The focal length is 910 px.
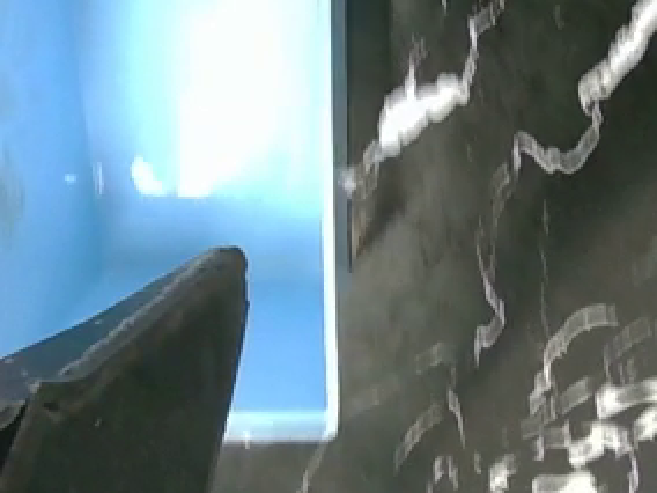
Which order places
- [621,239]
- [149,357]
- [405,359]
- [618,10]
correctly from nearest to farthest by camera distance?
[149,357], [618,10], [621,239], [405,359]

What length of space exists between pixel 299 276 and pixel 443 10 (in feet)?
0.283

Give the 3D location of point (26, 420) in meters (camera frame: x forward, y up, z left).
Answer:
(0.089, -0.015, 0.027)

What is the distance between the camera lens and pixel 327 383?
0.713ft

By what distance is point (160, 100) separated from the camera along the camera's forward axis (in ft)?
0.818

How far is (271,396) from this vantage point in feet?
0.708

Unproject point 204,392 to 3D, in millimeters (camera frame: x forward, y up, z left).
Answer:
(137, -20, 17)

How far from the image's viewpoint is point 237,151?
0.252 metres

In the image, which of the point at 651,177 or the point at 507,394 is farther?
the point at 507,394

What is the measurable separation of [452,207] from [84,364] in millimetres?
166

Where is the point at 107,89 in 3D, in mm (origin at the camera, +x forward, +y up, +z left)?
(249, 42, 58)

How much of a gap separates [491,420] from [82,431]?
20.4 cm

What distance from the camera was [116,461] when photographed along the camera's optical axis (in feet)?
0.352

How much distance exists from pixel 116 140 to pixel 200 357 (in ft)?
0.440

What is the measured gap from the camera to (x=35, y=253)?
0.222 m

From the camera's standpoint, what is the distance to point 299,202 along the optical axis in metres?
0.256

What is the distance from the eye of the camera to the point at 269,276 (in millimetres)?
267

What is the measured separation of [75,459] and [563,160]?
7.05 inches

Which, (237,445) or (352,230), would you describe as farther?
(237,445)

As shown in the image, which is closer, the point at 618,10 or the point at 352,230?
the point at 618,10

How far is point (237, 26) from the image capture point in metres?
0.238

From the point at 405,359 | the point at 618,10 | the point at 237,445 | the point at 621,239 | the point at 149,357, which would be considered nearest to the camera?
the point at 149,357

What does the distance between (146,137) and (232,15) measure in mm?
42
